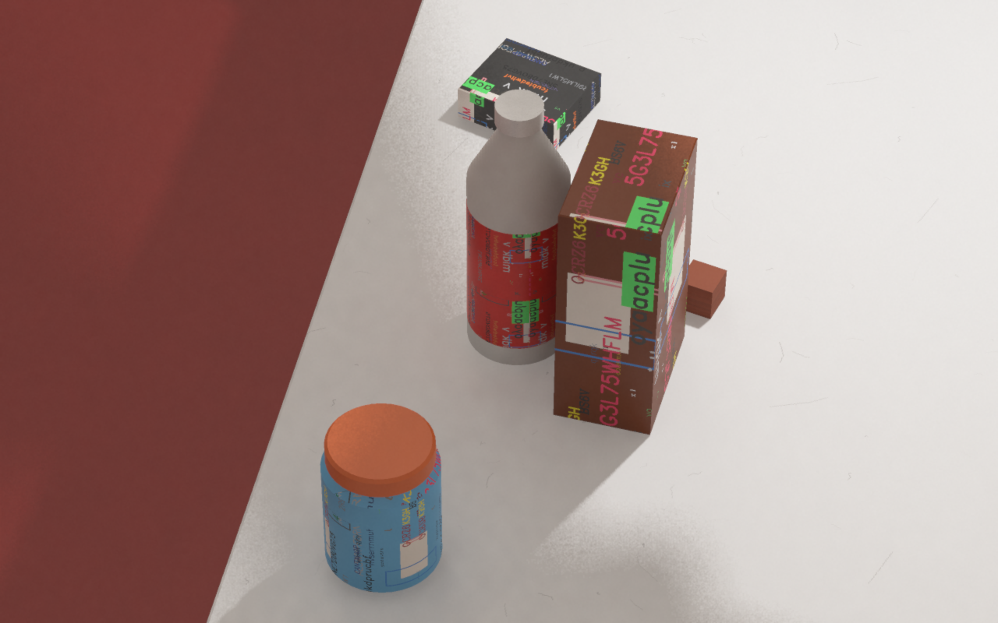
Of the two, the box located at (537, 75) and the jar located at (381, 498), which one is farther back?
The more distant is the box.

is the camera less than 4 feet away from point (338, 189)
no

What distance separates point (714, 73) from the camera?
The depth is 6.9 feet.

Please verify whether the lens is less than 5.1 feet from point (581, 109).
no

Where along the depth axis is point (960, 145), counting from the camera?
6.7 feet from the camera.

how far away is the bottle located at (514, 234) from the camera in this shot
I'd say 6.0 feet.

